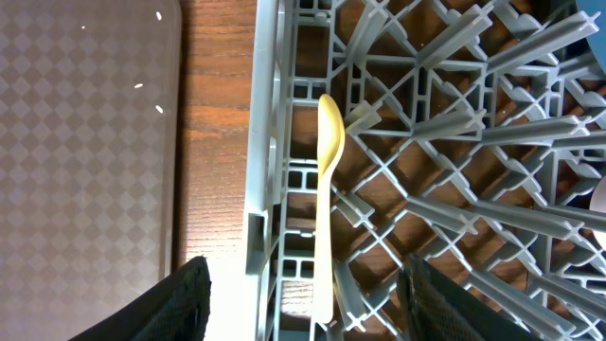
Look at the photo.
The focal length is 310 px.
What distance is the spot at pixel (x=415, y=47) from the camera at? A rough figure will do.
=> 24 centimeters.
Looking at this photo, what's the depth of the spot at pixel (x=28, y=317)? A rough figure will do.
=> 25 centimeters.
Is the spot at pixel (x=485, y=169) out past 30 centimeters from the camera? Yes or no?
=> No.
Which lies at the greater depth: the spot at pixel (x=223, y=186) or the spot at pixel (x=532, y=46)?
=> The spot at pixel (x=223, y=186).
The spot at pixel (x=460, y=280) — depth? A rough figure will do.
=> 25 centimeters.
What's the distance to the spot at pixel (x=146, y=119) from the camera position? A rough figure will do.
=> 24 centimeters.
I'm wondering how far the spot at pixel (x=28, y=317) is from the spot at pixel (x=532, y=46). A rough figure will do.
=> 41 centimeters.
